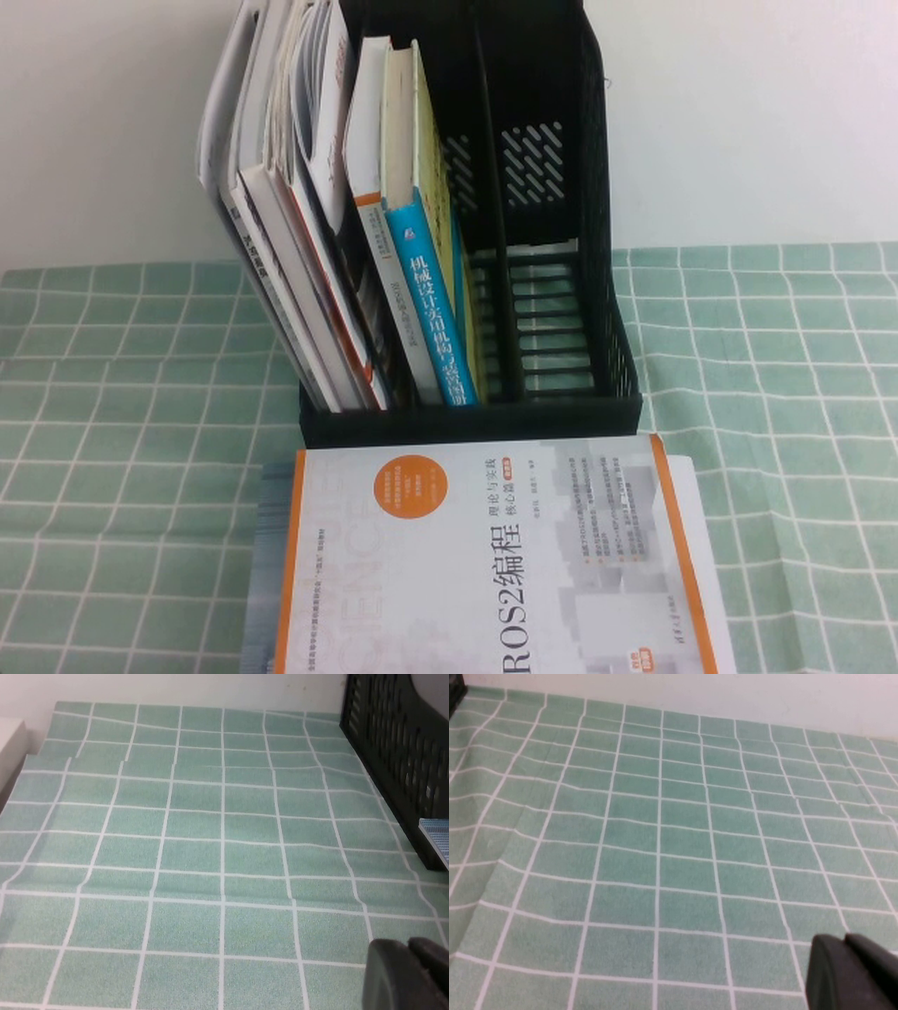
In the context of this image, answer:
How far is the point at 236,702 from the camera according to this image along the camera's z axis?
1.965 feet

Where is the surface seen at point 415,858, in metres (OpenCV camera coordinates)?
(0.157, 0.014, 0.399)

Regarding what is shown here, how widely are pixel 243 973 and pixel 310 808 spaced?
20.0 centimetres

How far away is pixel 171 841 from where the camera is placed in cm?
40.0

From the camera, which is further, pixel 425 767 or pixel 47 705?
pixel 47 705

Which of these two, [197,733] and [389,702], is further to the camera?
[197,733]

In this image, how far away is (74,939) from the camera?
12.38 inches

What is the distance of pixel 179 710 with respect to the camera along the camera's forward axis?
589 millimetres

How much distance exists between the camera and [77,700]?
578mm

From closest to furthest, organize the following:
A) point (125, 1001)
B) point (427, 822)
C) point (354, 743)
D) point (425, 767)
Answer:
point (125, 1001), point (427, 822), point (425, 767), point (354, 743)

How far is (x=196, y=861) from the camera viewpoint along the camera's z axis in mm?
382

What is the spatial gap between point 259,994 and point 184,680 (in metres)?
0.41

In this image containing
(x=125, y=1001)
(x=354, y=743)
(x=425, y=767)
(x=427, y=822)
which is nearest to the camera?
(x=125, y=1001)

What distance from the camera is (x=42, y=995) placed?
11.07 inches

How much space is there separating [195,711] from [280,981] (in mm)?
390

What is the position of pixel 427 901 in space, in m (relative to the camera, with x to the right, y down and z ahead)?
(0.149, 0.044, 0.357)

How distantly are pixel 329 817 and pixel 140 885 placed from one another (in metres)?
0.19

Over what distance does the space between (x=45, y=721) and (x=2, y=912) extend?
33.3 centimetres

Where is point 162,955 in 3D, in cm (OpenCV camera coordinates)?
(-4.0, 7.3, 30.7)

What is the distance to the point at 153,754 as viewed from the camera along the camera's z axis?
20.22 inches

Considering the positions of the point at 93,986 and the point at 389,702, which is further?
the point at 389,702

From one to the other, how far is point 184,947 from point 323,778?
0.26 meters

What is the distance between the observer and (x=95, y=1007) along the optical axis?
277 millimetres
